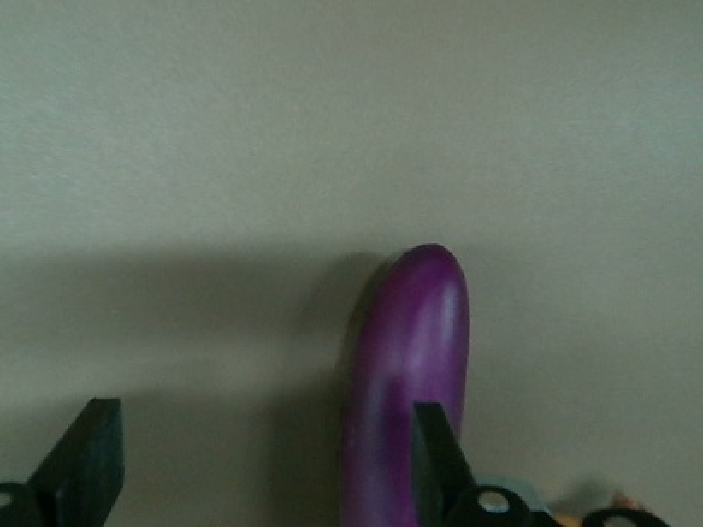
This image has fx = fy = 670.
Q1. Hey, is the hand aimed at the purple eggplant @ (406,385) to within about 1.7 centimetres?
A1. No.

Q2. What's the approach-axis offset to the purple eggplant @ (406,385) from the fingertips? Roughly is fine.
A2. Roughly 0.04 metres.

